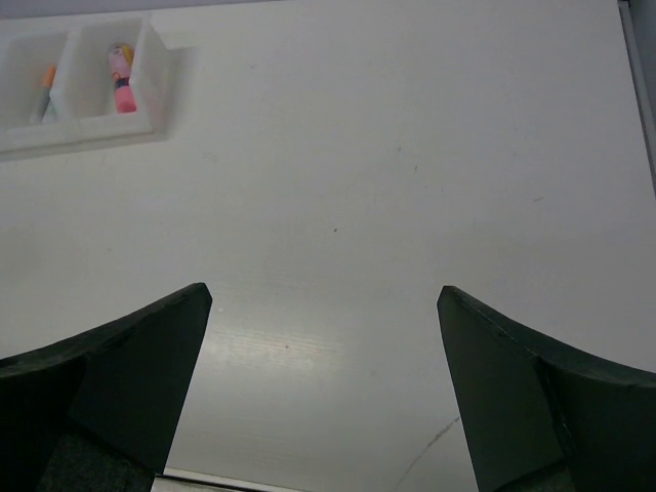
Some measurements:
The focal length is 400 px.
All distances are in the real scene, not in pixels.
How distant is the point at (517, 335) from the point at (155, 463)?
About 10.1 cm.
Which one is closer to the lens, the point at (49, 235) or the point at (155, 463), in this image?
That's the point at (155, 463).
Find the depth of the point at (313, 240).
Close to 49.0 cm.
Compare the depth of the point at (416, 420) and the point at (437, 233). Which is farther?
Farther: the point at (437, 233)
